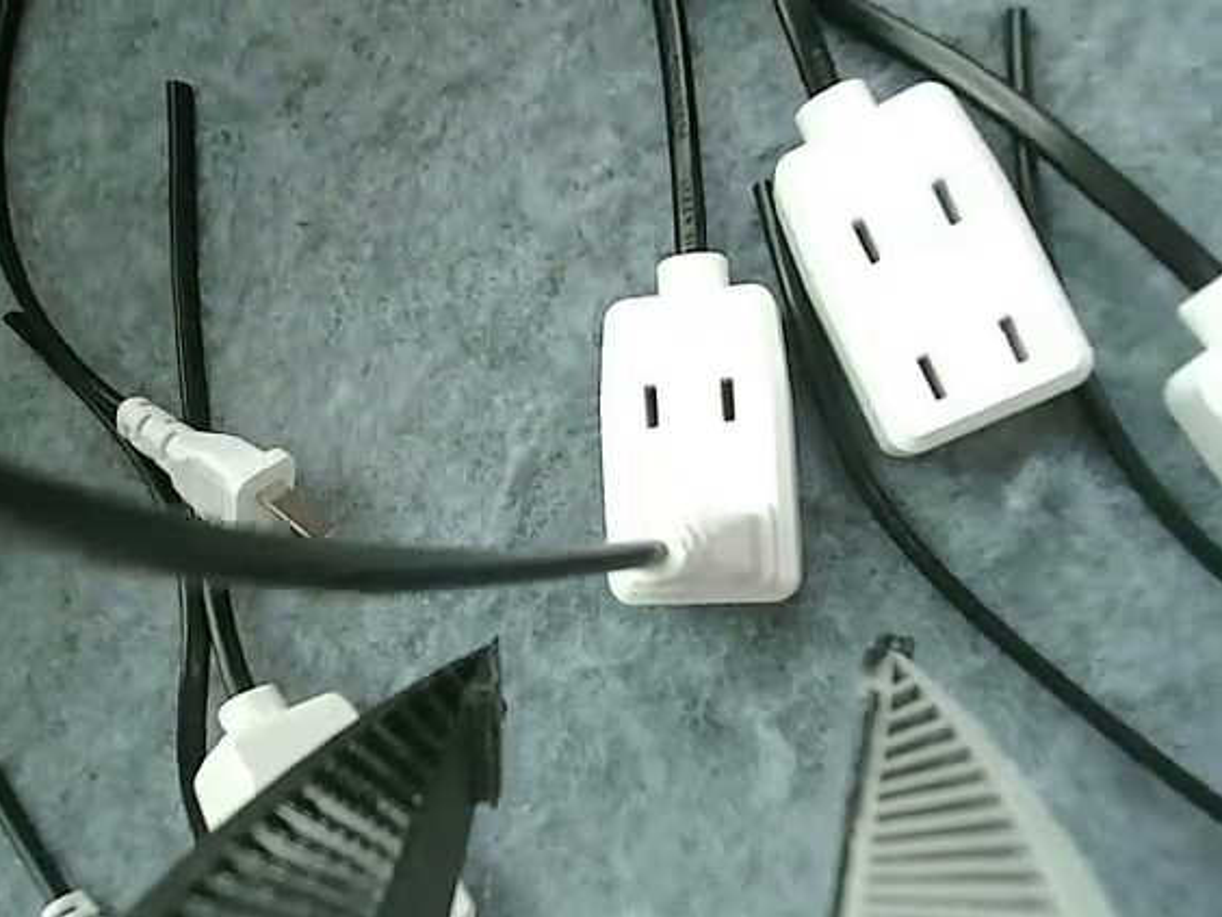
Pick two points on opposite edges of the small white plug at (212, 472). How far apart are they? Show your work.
Real size ≈ 4.1 cm
Opposite edges: (129, 441), (322, 514)
Size in the image = √((322 − 129)² + (514 − 441)²) = 206 px
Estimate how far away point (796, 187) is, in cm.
14.7
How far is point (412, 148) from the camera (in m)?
0.189
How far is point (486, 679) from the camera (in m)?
0.122
